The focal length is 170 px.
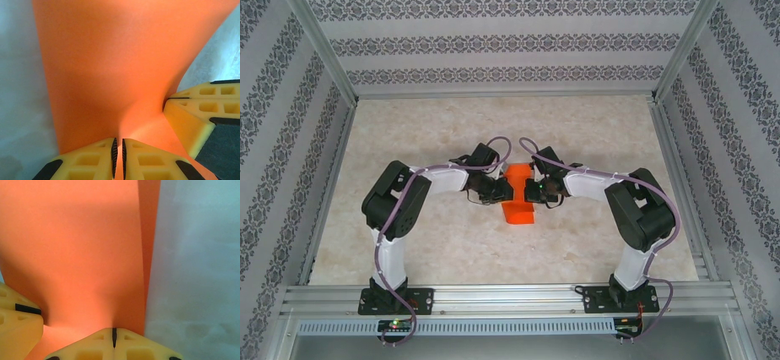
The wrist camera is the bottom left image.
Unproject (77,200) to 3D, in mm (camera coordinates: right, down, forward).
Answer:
(-20, -34, 84)

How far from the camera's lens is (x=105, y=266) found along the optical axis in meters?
0.09

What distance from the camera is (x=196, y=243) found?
7.2 centimetres

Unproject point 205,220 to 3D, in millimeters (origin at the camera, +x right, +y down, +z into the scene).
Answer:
(34, -20, 70)

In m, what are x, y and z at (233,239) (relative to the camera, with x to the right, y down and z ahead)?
(0.043, -0.012, 0.068)

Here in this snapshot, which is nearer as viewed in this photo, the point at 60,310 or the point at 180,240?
the point at 180,240

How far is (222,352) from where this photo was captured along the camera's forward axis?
7.6 cm

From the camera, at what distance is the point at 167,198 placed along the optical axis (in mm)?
74

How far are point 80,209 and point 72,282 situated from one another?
39 mm

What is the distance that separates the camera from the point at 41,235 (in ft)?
0.31

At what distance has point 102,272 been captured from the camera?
8.8 cm

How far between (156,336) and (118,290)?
29mm

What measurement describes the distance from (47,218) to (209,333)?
0.312 ft

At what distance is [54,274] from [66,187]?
0.05 metres

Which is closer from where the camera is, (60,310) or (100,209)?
(100,209)

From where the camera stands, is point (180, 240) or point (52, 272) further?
point (52, 272)

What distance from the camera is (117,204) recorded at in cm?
8.0

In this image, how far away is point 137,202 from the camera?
3.06 inches

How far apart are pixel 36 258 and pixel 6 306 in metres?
0.03

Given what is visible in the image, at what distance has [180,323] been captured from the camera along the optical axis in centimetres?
8.0
